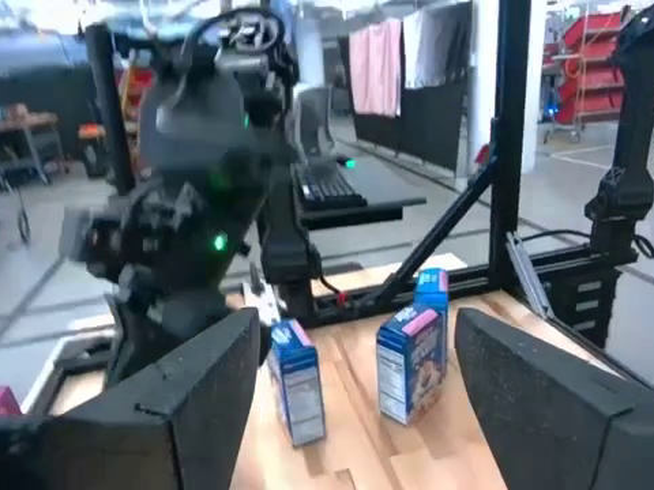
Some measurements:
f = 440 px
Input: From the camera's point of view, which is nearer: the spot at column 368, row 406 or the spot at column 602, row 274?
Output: spot at column 368, row 406
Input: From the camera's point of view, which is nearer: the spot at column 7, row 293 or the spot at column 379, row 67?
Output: spot at column 7, row 293
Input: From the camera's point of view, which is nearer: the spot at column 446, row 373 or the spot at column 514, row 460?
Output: spot at column 514, row 460
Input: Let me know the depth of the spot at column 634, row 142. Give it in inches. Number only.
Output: 29.9
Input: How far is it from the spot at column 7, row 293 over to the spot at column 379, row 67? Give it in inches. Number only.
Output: 162.9
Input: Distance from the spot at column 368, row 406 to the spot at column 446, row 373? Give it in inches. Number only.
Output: 4.0
